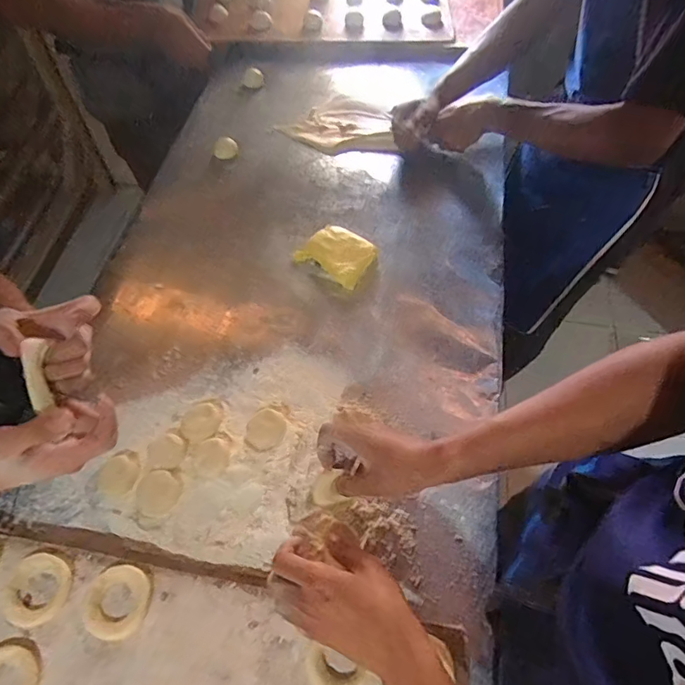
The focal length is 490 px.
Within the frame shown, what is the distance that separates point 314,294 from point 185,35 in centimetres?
64.6

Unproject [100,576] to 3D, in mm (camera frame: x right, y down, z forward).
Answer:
(-269, 260, 543)

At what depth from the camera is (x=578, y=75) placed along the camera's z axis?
824 mm

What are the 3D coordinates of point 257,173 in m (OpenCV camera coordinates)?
(-0.152, -0.301, 0.869)

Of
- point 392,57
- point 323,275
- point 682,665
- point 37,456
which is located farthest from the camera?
point 392,57

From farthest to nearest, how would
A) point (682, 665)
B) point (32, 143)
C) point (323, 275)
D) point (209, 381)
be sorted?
point (32, 143) > point (323, 275) > point (209, 381) > point (682, 665)

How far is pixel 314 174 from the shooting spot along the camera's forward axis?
0.885 meters

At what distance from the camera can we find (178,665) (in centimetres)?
49.9

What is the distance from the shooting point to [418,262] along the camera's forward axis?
2.616 feet

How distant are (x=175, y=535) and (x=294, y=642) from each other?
187mm

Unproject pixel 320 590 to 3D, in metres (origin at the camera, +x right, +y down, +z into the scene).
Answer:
(-0.020, 0.228, 0.447)

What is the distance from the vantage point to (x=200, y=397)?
26.96 inches

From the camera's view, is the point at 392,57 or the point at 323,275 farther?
the point at 392,57

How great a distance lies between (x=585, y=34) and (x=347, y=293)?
53.7cm

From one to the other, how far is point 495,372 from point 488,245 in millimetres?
229

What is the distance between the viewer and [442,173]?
90.9 cm

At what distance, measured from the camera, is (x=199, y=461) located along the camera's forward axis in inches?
24.28

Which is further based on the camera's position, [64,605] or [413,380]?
[413,380]

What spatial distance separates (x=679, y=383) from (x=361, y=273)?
1.507ft

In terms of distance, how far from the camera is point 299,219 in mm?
849

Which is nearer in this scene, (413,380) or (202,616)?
(202,616)

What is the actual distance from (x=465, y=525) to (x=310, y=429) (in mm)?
225

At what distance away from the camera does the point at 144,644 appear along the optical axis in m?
0.507
